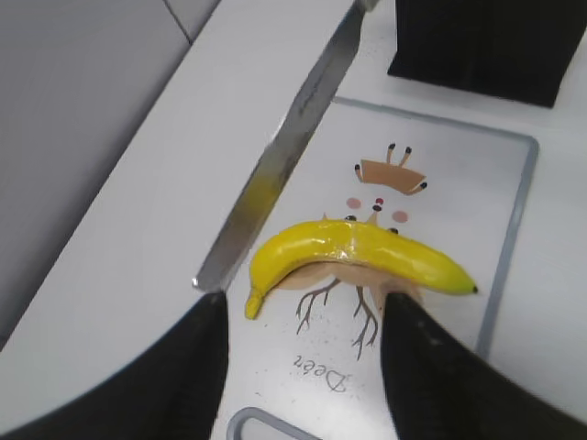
Is the spot at pixel (445,262) more remote from the camera than the spot at pixel (521,113)? Yes or no? no
Relative to the camera, is the spot at pixel (34,279) nearer than the spot at pixel (24,124)? Yes or no? no
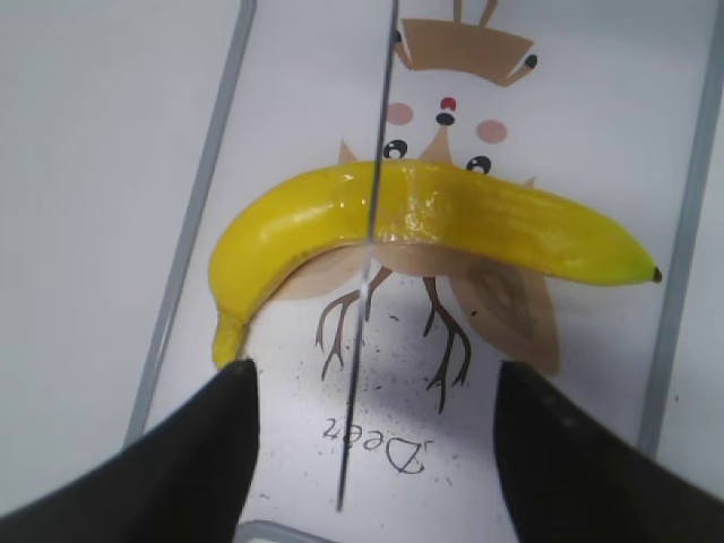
Is the spot at pixel (11,232) more remote from the camera than the spot at pixel (361,506)? Yes or no? yes
Relative to the camera, is the spot at pixel (106,423) nearer than the edge-on blade near (375,201)? Yes or no? no
